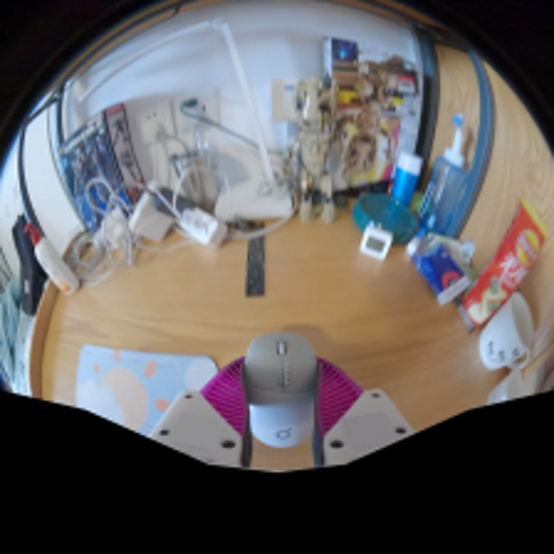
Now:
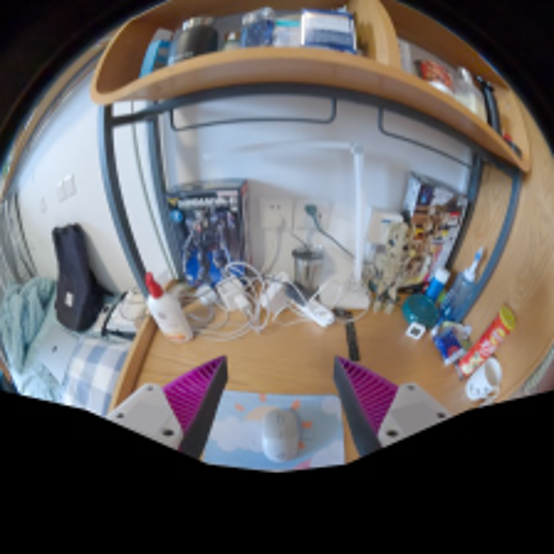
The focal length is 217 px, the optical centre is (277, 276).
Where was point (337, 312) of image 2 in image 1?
[237, 225]
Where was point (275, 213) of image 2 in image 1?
[153, 123]
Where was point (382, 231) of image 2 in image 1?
[290, 101]
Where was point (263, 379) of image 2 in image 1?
[122, 329]
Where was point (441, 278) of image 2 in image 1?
[410, 167]
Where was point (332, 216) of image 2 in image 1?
[222, 105]
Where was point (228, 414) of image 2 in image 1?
[89, 376]
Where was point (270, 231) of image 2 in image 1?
[153, 144]
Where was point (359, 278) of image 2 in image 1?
[272, 174]
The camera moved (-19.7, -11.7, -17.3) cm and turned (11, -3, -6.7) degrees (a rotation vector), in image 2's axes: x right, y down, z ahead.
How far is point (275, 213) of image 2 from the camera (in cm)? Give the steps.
Same point in image 1: (153, 123)
Lens distortion: too large to triangulate
Depth by eye ≈ 54.0 cm
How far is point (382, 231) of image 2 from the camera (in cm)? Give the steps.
Same point in image 1: (290, 101)
Lens distortion: too large to triangulate
Depth by eye ≈ 49.6 cm
